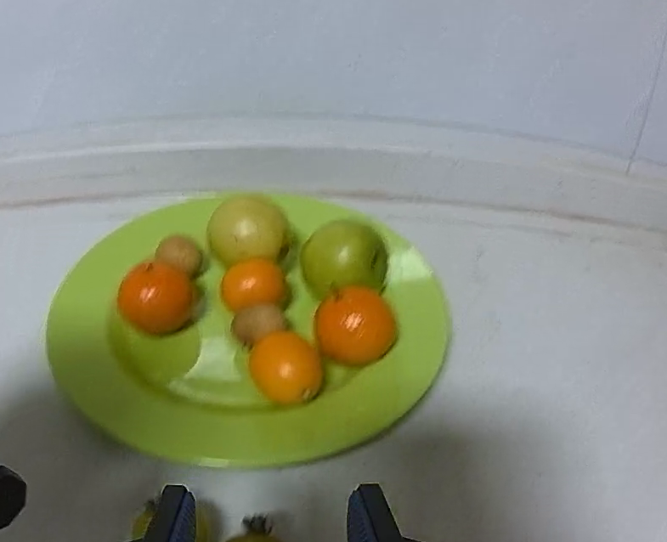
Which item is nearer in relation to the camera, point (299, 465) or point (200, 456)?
point (200, 456)

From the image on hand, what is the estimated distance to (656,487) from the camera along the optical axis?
222 millimetres

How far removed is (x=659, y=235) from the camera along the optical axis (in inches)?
17.26

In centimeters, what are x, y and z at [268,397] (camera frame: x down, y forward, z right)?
(5.6, 22.8, -2.9)

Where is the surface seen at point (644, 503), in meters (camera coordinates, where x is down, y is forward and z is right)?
(0.108, 0.213, 0.163)

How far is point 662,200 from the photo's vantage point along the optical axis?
1.395ft

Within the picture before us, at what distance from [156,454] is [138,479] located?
0.02m

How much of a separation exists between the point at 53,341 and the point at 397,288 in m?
0.19

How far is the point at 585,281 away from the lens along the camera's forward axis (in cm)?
35.9

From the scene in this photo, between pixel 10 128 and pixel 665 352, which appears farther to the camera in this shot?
pixel 10 128

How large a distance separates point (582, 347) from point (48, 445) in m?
0.31

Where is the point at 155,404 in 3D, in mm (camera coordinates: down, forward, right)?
(60, 225, -82)

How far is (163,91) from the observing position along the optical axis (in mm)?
370

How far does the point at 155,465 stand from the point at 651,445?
0.26 metres

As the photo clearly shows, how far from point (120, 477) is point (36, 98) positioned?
315 millimetres

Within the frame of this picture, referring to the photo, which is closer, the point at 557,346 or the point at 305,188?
the point at 557,346

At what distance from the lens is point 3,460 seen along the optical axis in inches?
8.01

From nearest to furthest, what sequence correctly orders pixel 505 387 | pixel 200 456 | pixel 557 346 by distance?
pixel 200 456 < pixel 505 387 < pixel 557 346

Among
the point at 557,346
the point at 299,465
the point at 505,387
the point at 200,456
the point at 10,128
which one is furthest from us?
the point at 10,128

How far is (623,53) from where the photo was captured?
0.36 m

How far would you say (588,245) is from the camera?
402 millimetres

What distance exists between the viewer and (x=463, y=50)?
1.196 ft

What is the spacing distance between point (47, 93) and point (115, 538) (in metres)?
0.34
